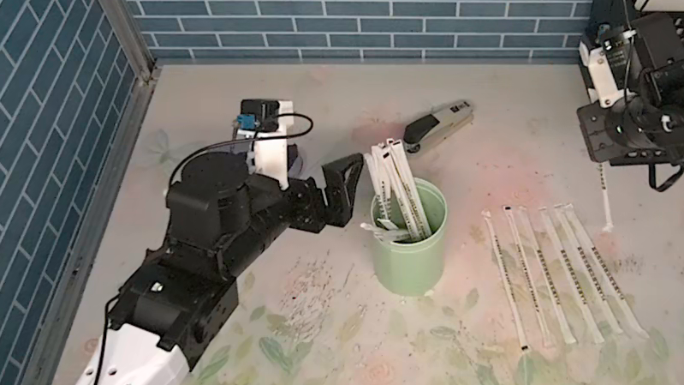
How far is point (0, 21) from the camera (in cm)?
84.7
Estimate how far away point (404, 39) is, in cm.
123.3
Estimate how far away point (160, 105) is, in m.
1.185
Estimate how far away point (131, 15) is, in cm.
117.5
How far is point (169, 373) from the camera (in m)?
0.497
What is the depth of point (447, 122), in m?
1.109
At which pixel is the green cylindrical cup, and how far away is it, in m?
(413, 267), 0.874 m
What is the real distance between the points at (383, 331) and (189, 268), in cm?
40.8
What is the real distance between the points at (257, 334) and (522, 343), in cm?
37.6
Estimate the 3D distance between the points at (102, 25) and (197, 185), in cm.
74.8
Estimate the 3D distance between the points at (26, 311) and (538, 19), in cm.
96.3
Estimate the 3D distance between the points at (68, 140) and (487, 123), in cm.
70.6
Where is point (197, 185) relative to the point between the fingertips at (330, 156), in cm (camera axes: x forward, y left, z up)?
-20.6, 8.3, -1.2
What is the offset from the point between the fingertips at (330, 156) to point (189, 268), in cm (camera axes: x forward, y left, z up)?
-18.0, 10.0, -9.0
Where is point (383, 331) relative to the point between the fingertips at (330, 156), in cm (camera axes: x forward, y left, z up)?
15.8, -5.3, -25.9
